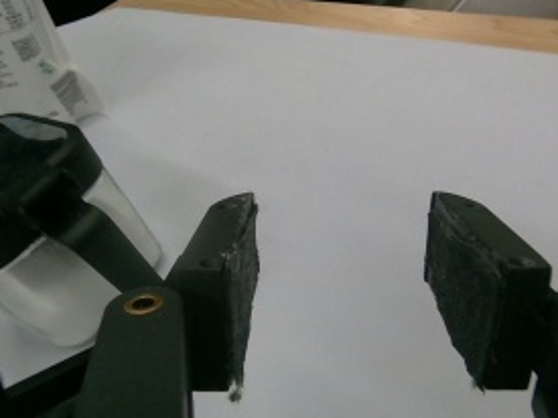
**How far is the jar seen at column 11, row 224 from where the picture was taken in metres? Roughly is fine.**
0.17 meters

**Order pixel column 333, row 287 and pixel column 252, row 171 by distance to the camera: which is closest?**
pixel column 333, row 287

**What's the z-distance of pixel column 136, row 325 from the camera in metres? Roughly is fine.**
0.07 meters

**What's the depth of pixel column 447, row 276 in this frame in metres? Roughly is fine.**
0.09 meters

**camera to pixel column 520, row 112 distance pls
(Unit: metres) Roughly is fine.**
0.26 meters

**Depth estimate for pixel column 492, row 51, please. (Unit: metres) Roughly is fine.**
0.31 meters

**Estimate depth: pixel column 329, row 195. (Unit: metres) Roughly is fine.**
0.25 meters

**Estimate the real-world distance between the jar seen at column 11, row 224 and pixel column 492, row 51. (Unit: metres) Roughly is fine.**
0.32 meters

